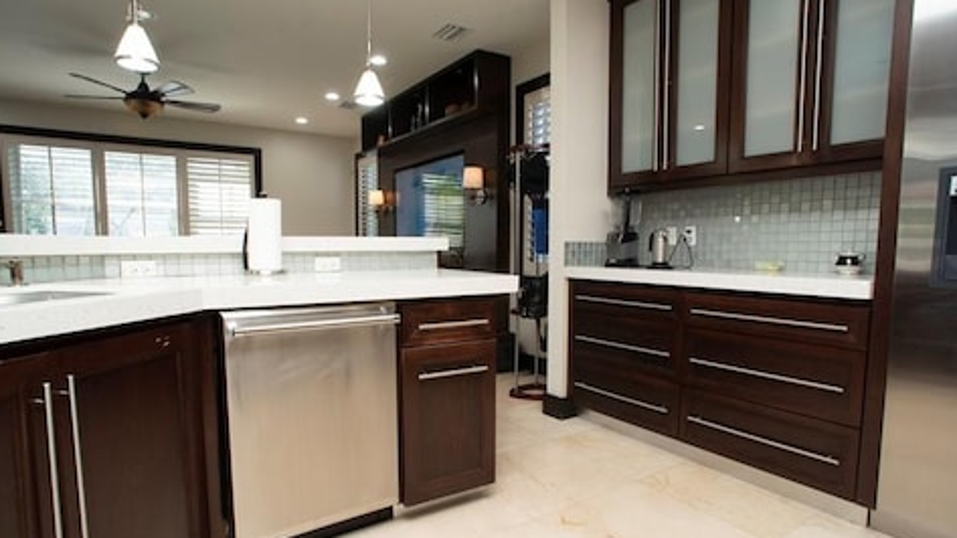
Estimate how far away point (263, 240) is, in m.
2.00
